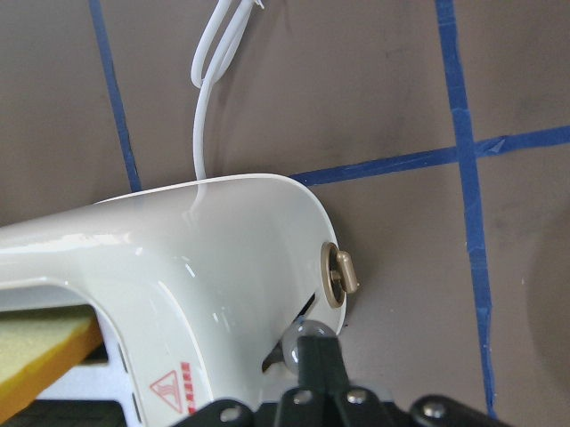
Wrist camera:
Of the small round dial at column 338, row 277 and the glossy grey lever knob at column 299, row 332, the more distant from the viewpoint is the small round dial.
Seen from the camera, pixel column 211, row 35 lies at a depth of 27.4 centimeters.
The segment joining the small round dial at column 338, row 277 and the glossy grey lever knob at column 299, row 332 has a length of 8.4 centimeters.
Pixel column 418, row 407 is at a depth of 10.6 centimeters.
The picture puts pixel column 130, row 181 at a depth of 32.9 centimeters.
